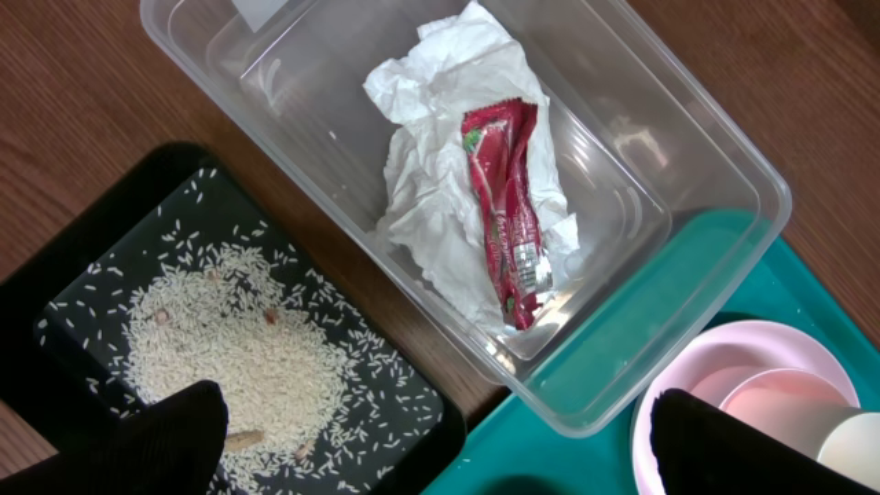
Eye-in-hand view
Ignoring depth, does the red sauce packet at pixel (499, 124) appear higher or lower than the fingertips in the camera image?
higher

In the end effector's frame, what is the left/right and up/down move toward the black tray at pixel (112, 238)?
0.224 meters to the left, 0.054 meters down

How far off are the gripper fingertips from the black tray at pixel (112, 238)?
0.306 meters

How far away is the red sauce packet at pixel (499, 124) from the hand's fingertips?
0.210 meters

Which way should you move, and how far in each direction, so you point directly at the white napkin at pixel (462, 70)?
0.014 meters to the right, 0.049 meters up

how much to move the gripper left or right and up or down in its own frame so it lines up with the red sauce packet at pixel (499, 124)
0.036 meters to the right, 0.021 meters up

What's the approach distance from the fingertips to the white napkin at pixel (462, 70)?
0.242 meters

